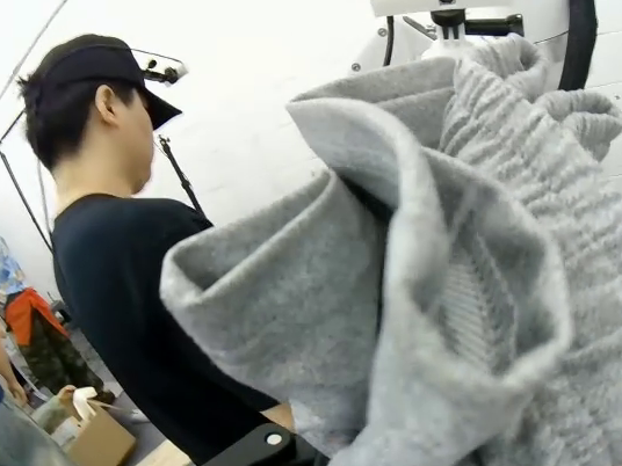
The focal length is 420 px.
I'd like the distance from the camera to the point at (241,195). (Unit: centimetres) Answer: Maybe 218.5 centimetres.
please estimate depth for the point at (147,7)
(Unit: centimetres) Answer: 174.9 centimetres or so.
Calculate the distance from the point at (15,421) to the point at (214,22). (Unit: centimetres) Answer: I'd say 189.0 centimetres.
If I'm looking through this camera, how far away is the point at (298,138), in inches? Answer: The point at (298,138) sits about 73.9 inches away.
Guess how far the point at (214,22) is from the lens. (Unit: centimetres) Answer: Close to 169.5 centimetres.
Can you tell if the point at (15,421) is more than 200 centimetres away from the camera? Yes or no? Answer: No
